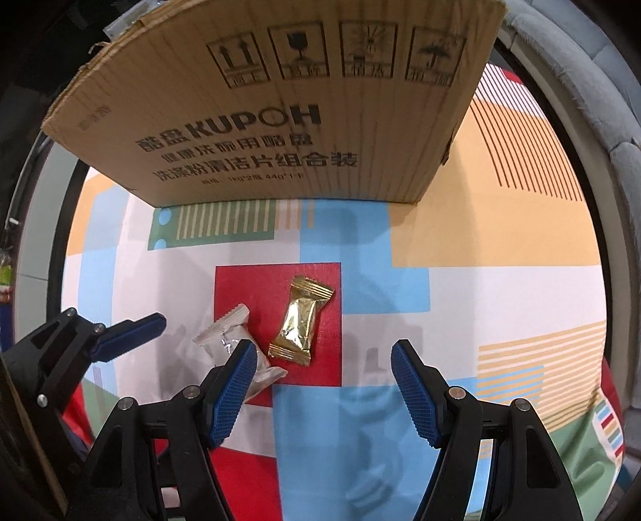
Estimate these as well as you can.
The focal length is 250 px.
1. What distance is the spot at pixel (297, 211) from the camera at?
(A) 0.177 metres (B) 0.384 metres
A
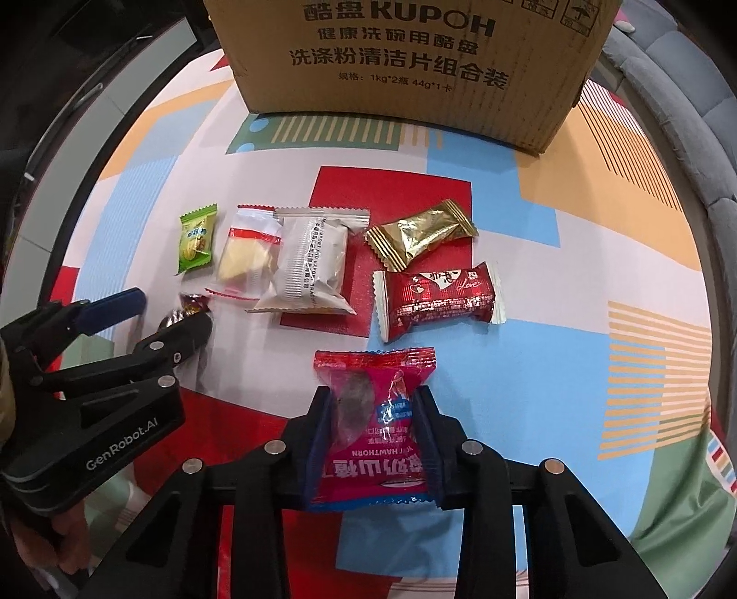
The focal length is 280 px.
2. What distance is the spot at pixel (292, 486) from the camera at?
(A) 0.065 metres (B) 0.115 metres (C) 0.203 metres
A
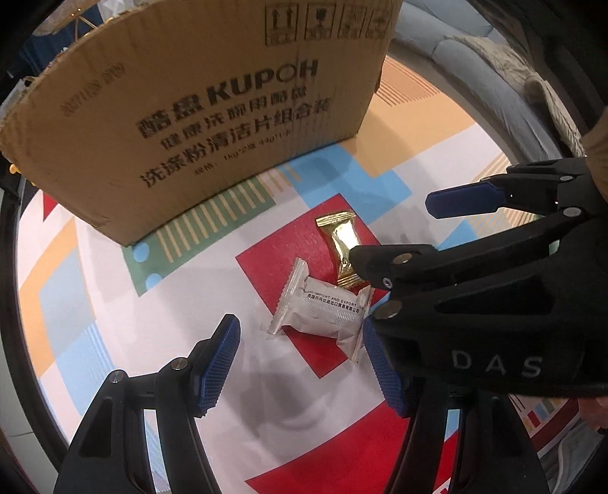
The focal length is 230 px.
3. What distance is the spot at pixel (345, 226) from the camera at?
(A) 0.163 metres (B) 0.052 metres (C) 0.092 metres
A
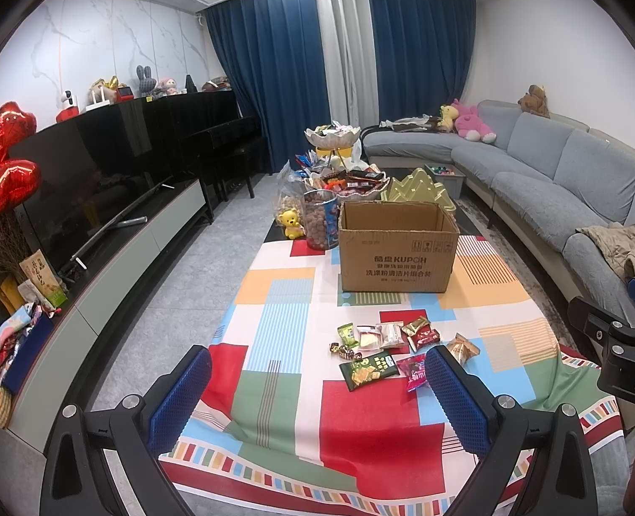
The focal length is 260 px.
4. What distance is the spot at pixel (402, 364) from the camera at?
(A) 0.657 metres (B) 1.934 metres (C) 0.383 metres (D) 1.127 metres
C
